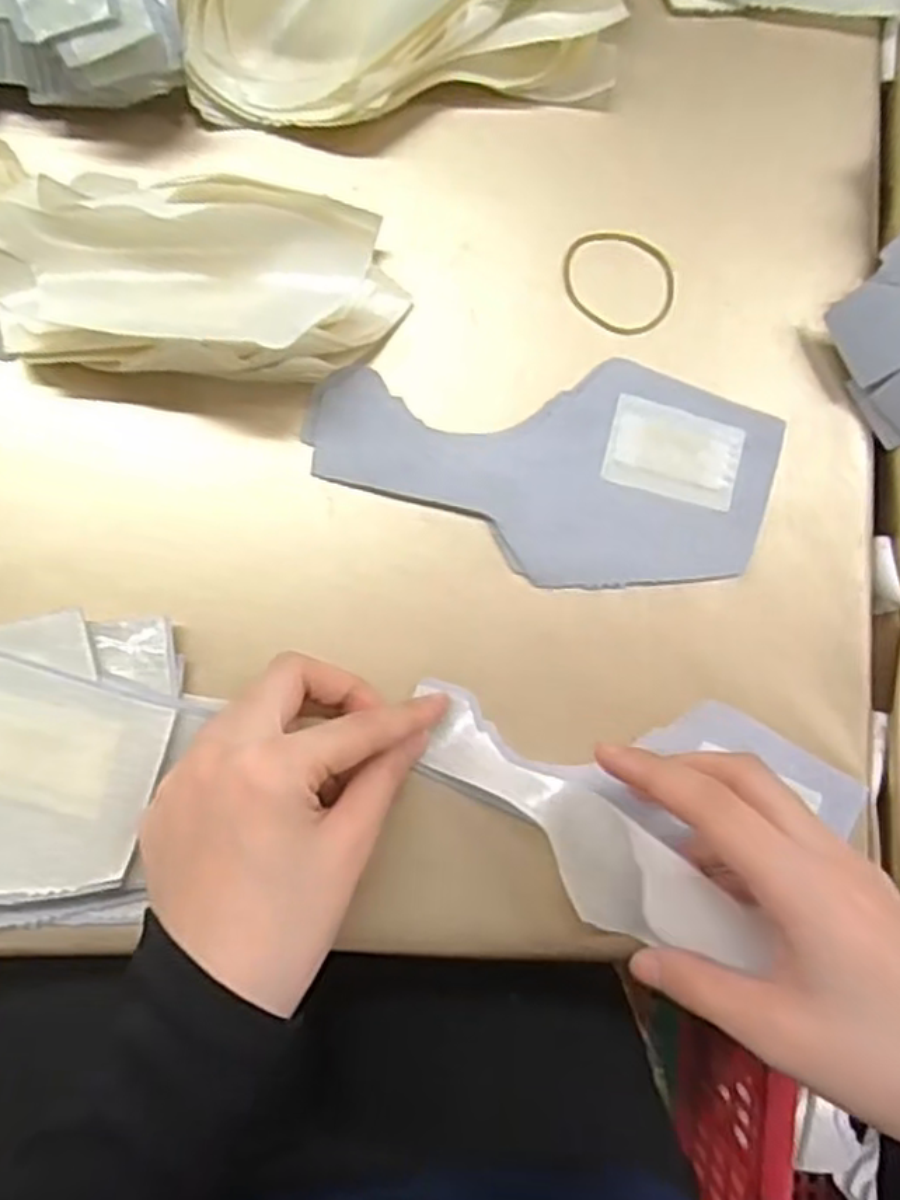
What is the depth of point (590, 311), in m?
0.383
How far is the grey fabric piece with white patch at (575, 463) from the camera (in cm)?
37.1
